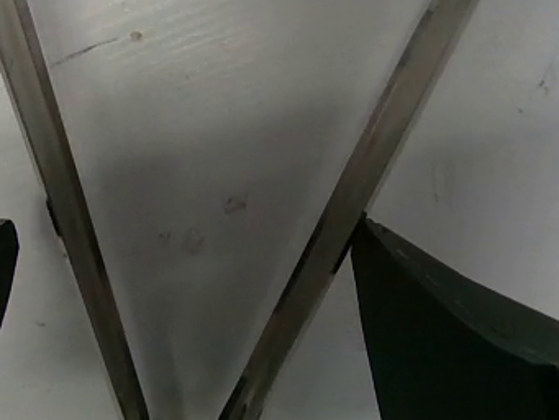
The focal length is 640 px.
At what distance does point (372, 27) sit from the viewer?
0.143 meters

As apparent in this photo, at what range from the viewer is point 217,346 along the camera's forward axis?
0.180m

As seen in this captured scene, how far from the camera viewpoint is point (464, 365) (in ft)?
0.303

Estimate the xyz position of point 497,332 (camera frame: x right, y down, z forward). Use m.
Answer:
(0.029, 0.016, 0.089)

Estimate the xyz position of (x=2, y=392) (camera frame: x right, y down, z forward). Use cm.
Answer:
(-8.1, 5.4, 18.3)

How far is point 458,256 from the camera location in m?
0.172

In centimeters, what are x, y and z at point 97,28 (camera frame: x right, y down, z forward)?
(-4.1, -4.1, 13.8)

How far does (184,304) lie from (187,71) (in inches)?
2.52

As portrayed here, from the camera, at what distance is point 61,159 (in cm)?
15.2

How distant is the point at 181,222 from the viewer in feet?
0.531

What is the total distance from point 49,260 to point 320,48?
0.087 m

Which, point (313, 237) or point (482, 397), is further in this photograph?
point (313, 237)

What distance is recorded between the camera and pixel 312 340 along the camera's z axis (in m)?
0.182

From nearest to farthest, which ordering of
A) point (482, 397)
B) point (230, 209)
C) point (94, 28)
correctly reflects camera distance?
point (482, 397) < point (94, 28) < point (230, 209)

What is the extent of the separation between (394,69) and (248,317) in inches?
2.98

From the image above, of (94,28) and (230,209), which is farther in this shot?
(230,209)

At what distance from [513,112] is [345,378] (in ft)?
0.282

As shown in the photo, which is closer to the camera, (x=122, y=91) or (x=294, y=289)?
(x=122, y=91)

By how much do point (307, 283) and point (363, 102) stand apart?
1.99 inches

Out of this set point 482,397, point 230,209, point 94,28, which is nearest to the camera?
point 482,397

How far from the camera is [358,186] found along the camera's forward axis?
6.33 inches

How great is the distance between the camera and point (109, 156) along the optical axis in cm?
15.3

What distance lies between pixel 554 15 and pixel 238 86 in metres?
0.071
